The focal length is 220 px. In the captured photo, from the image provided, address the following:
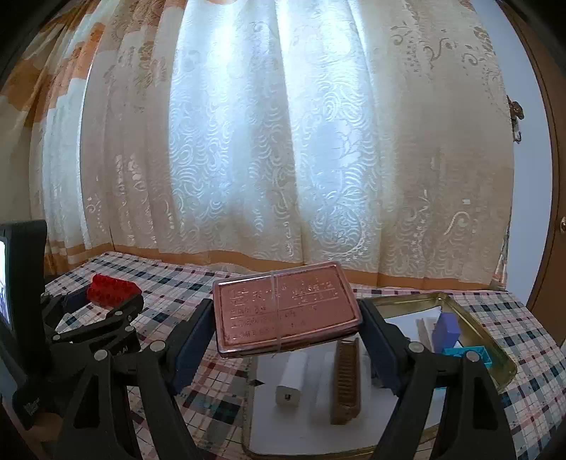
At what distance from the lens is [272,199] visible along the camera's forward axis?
1.252 ft

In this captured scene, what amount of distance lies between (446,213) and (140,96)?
2.384 ft

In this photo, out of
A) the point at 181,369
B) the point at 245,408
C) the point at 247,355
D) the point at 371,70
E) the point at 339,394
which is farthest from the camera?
the point at 371,70

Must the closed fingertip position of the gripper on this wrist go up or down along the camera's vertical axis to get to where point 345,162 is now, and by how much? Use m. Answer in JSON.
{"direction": "up", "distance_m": 0.171}

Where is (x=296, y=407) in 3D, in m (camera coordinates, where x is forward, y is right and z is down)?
(0.164, 0.010, 0.156)

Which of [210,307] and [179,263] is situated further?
[179,263]

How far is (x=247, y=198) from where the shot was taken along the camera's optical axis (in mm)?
410

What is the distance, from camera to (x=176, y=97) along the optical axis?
0.33 m

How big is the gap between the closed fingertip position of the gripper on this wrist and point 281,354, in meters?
0.14

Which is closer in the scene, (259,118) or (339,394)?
(339,394)

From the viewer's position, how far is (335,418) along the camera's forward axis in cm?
12.4

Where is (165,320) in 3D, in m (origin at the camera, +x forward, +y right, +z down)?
(0.288, -0.189, 0.120)

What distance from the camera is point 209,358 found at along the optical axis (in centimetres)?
23.2

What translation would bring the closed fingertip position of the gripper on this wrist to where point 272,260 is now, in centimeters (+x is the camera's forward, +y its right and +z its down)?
(30.6, -2.6, -0.4)

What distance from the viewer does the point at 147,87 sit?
0.33m

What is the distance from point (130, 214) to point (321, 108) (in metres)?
0.53

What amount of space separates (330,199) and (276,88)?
0.22 metres

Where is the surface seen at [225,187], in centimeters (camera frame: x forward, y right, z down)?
(44.4, -13.0, -12.1)

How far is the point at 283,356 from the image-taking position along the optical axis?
0.23 metres

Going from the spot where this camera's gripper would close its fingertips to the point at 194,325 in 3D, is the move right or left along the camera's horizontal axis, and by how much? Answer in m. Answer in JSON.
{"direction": "left", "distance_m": 0.041}

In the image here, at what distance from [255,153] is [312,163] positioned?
102 millimetres

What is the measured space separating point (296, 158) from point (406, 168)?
19.7 cm

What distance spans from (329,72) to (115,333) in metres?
0.43

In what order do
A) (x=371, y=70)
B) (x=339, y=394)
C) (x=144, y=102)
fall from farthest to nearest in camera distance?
(x=144, y=102)
(x=371, y=70)
(x=339, y=394)

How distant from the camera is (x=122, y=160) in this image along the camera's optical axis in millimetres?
424

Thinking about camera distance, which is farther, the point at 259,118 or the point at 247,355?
the point at 259,118

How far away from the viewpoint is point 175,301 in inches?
13.45
